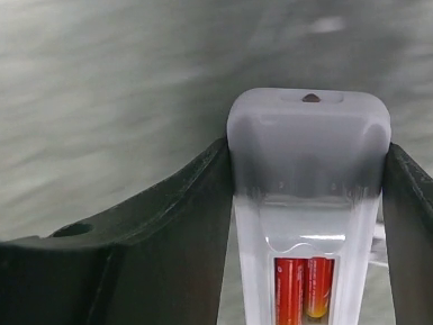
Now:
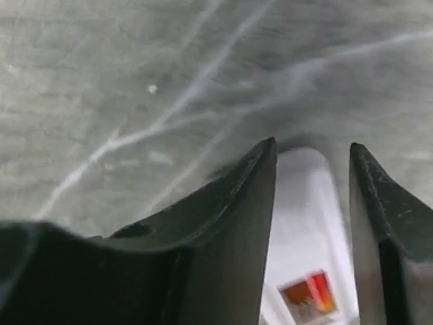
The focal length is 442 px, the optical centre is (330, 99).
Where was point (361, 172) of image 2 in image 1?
on the gripper
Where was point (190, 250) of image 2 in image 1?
on the gripper
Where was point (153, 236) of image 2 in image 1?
on the gripper
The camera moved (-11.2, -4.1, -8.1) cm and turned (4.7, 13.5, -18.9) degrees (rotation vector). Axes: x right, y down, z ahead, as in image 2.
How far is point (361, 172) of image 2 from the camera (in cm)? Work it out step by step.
In image 1: it moves with the camera, so can't triangulate
Depth ≈ 11.4 cm
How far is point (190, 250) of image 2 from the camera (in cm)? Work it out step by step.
In image 1: it moves with the camera, so can't triangulate
Depth ≈ 5.9 cm
